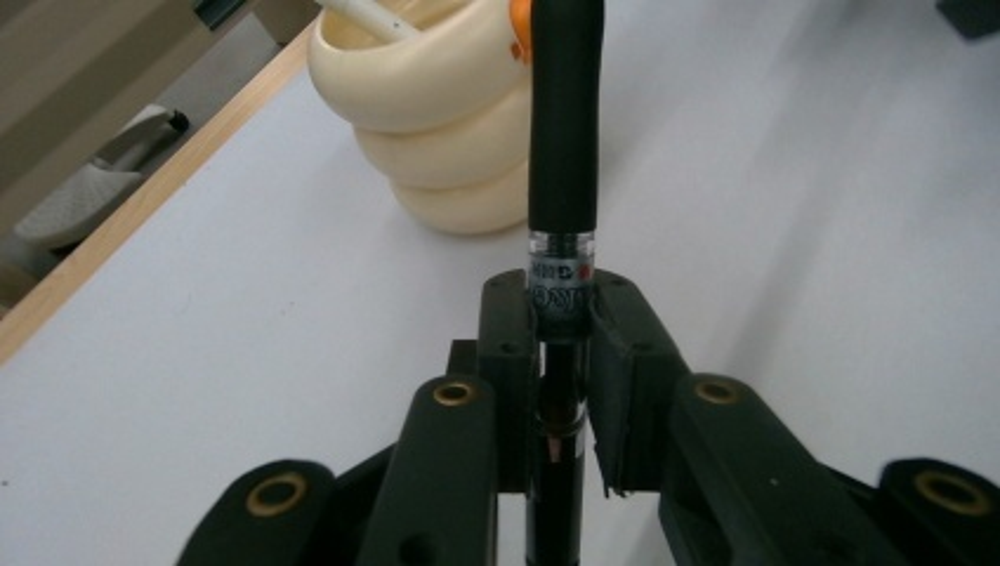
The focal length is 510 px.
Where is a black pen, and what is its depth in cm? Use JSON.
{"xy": [560, 451], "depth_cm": 9.2}
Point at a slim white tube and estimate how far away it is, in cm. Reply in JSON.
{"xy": [383, 24], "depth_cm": 20.6}
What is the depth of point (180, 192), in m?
0.36
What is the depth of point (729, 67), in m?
0.26
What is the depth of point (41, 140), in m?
1.10
